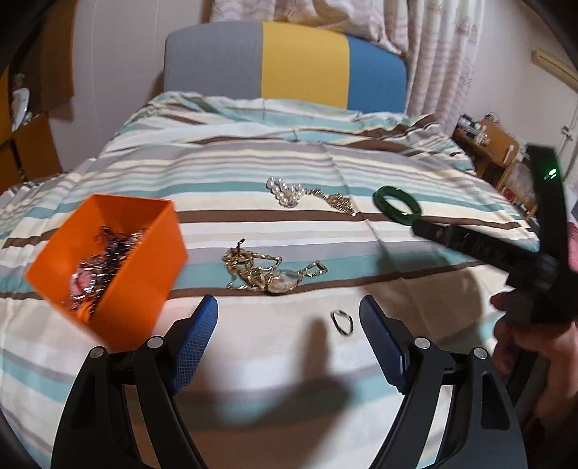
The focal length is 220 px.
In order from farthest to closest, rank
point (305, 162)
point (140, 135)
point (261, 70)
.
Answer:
point (261, 70)
point (140, 135)
point (305, 162)

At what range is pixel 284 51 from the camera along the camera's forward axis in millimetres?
628

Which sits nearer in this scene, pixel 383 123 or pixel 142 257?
pixel 142 257

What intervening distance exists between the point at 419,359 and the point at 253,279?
0.131 metres

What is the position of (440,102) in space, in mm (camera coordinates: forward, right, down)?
(958, 956, -882)

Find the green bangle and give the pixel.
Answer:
(396,204)

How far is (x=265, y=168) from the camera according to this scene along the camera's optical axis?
0.286 metres

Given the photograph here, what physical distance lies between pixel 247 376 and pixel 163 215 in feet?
0.371

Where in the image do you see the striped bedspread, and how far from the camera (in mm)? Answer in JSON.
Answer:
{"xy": [252, 169], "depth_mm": 279}

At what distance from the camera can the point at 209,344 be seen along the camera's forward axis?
126 mm

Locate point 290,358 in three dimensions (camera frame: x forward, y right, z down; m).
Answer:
(0.128, 0.001, 0.074)

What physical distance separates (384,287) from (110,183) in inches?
13.94

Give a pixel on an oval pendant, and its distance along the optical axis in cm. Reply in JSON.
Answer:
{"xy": [284, 281], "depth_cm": 17.2}

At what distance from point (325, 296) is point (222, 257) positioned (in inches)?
3.49

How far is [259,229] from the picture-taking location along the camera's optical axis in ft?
0.685

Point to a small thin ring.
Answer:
[341, 321]

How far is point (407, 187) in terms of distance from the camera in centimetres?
32.1

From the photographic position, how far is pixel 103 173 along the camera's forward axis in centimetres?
24.0

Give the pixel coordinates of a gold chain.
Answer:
[337, 201]

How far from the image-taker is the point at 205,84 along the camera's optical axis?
63.1 cm

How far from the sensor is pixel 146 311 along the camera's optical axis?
115 millimetres

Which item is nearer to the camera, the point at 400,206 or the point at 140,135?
the point at 400,206
